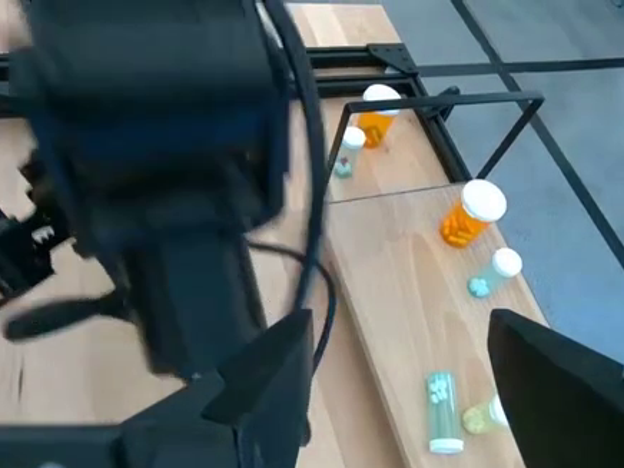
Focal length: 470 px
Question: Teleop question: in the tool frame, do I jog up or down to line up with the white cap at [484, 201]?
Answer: Down.

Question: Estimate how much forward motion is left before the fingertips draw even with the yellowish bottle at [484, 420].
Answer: Approximately 23.1 cm.

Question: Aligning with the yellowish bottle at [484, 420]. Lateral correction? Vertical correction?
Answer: Right 10.5 cm, down 22.6 cm.

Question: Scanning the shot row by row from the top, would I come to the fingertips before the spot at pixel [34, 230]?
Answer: No.

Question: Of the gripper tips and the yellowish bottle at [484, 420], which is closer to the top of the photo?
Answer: The gripper tips.

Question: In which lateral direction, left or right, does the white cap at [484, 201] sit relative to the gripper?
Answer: Right.

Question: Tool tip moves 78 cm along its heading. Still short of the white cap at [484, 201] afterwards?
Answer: No.

